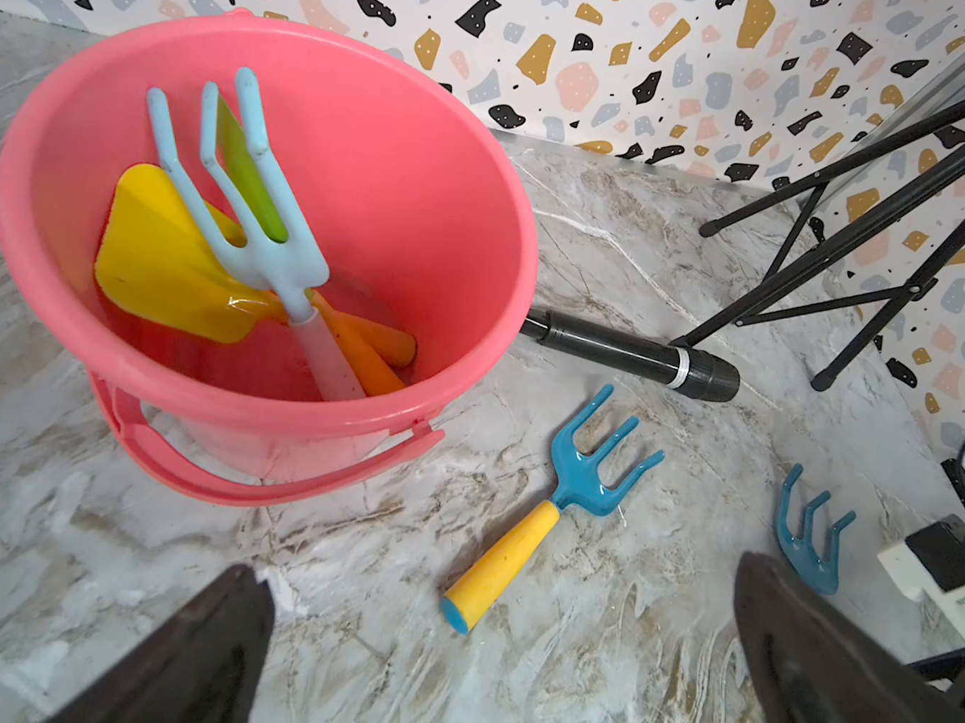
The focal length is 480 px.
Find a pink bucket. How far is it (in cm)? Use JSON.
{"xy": [495, 178], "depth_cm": 26.3}
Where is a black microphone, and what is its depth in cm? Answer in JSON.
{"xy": [634, 357], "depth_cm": 44.0}
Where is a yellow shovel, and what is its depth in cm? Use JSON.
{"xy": [159, 268], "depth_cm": 23.2}
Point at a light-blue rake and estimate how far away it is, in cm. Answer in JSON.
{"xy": [278, 264], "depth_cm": 24.9}
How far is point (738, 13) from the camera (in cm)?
52.5
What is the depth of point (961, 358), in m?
0.642
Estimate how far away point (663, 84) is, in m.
0.585
